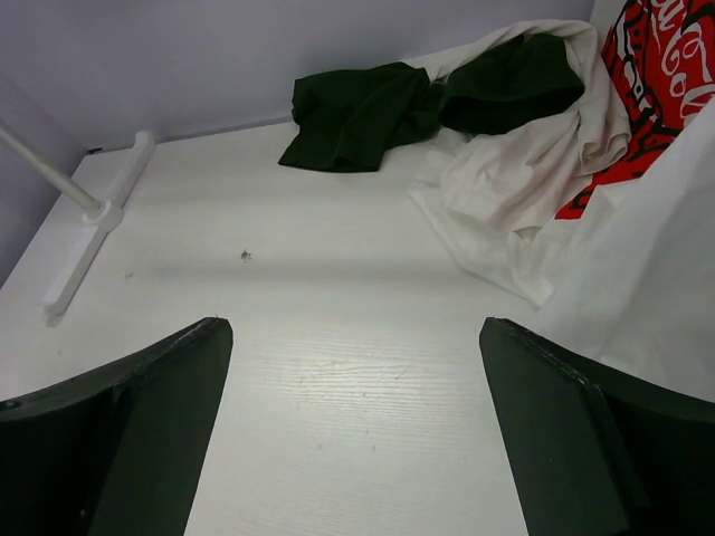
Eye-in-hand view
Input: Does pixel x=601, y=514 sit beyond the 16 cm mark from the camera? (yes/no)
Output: no
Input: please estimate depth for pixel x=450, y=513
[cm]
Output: 35.1
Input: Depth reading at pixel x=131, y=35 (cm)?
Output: 66.5
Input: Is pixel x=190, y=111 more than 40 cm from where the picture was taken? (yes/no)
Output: yes
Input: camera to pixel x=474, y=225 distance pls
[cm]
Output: 47.7
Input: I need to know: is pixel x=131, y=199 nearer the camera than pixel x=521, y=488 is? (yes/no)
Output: no
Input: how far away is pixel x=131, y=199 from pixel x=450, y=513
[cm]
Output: 68.5
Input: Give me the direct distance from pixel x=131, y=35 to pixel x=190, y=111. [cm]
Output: 14.7
